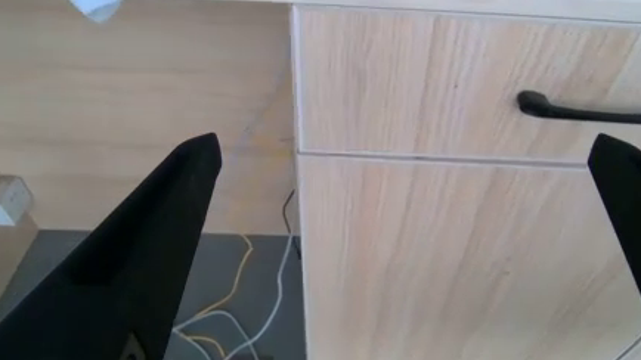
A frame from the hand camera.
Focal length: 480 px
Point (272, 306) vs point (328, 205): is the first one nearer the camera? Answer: No.
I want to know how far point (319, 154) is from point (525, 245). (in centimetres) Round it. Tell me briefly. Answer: Straight line: 22 cm.
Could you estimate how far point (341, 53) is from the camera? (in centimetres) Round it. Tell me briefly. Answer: Depth: 31 cm.
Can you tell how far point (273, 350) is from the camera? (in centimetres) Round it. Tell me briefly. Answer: About 111 cm.
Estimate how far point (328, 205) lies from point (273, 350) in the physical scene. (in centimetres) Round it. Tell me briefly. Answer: About 78 cm.
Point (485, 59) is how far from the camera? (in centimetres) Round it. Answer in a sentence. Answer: Its depth is about 30 cm.
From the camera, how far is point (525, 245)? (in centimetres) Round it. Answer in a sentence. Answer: It's about 46 cm away.
